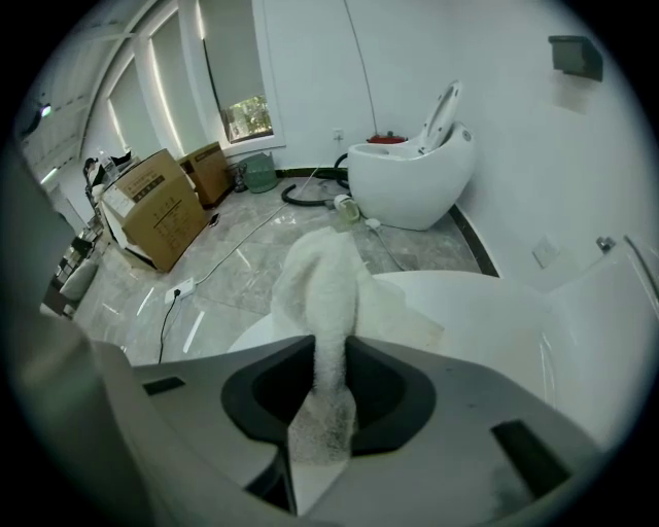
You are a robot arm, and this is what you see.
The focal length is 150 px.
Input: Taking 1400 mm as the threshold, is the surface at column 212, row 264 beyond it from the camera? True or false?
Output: False
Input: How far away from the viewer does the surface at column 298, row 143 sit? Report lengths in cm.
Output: 135 cm
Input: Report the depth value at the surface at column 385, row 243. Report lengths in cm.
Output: 85 cm
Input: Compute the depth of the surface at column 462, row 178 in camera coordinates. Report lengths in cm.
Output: 57 cm
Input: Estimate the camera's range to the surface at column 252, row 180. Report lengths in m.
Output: 1.31 m
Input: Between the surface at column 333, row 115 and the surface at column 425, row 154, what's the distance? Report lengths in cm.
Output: 107 cm
